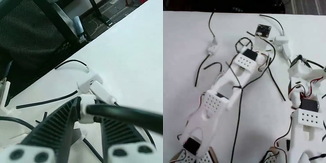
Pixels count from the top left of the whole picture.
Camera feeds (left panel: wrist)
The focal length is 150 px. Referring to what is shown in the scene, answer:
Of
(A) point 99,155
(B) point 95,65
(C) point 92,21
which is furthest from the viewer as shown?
(C) point 92,21

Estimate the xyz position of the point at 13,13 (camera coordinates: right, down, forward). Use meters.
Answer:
(-0.237, -0.237, 0.556)

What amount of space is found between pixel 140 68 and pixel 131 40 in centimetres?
9.6

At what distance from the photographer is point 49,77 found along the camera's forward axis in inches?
17.41

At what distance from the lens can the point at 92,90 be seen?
11.67 inches

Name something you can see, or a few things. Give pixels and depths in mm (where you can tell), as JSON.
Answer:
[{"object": "white two-prong plug", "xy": [87, 110]}, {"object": "white sockets", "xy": [95, 86], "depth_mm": 295}, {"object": "mesh chair", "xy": [22, 37]}]

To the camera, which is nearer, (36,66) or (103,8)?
(36,66)

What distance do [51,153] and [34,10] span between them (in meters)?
0.603

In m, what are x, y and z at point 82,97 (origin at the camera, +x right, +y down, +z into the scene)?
(0.001, 0.014, 0.126)

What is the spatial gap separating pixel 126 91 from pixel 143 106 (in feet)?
0.153

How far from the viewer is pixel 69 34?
705 millimetres

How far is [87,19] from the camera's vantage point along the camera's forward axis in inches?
85.33

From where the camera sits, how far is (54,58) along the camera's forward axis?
77.8 cm

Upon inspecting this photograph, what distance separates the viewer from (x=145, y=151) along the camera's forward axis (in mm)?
73

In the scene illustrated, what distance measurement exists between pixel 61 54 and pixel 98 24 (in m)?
1.346

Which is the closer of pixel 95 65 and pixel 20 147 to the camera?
pixel 20 147

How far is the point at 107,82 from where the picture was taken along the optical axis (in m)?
0.321

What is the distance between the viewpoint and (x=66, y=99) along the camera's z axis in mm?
353
